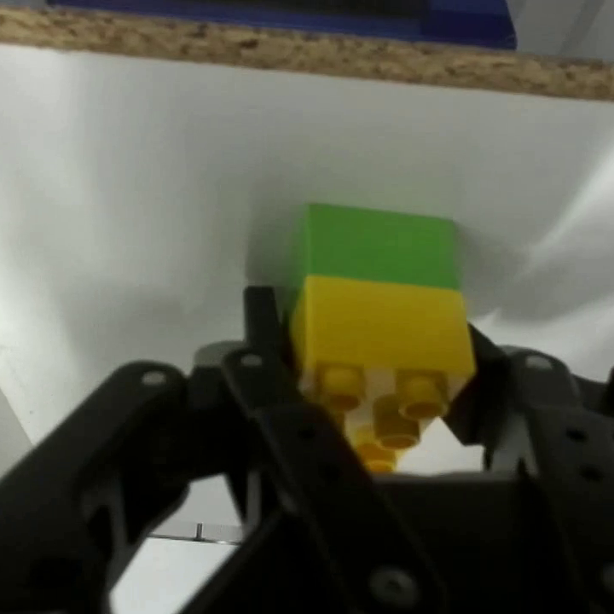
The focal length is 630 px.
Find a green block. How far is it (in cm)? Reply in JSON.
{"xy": [361, 244], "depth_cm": 13.8}
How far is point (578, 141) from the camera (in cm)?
12.5
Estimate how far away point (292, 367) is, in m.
0.14
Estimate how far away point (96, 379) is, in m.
0.21
